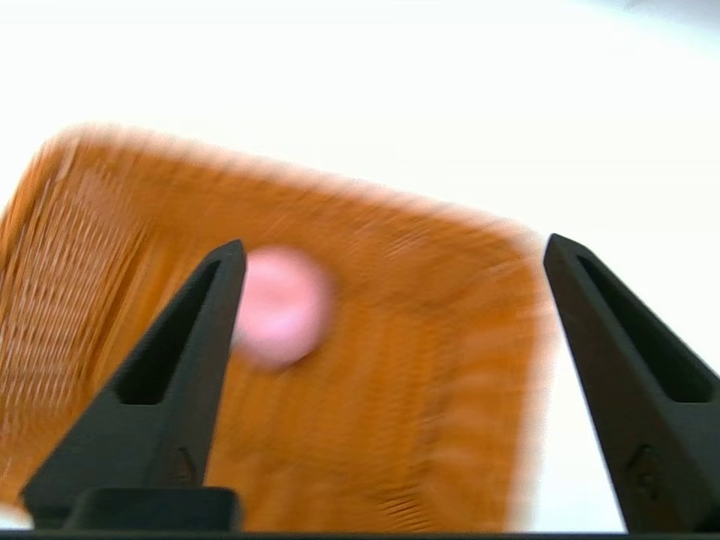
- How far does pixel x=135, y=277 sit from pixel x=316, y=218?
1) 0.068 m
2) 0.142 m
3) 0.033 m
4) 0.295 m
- 2
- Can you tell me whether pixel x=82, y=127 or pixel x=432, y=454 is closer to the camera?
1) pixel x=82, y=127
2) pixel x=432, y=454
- 2
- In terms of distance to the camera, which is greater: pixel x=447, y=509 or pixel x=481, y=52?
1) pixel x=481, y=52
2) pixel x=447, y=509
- 1
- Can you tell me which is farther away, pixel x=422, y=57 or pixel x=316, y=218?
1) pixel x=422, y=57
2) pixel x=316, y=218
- 1
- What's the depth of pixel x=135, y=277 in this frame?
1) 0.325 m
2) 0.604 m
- 1
